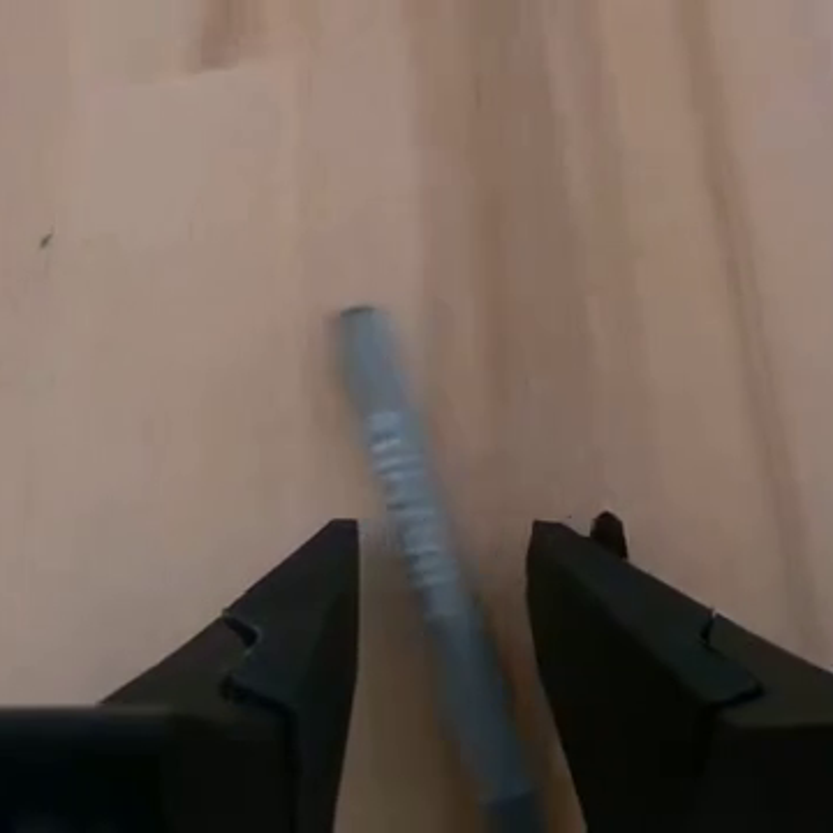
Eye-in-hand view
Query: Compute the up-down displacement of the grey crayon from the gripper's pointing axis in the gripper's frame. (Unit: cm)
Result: Down 1.4 centimetres
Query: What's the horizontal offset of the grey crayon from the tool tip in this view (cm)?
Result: Right 0.2 centimetres
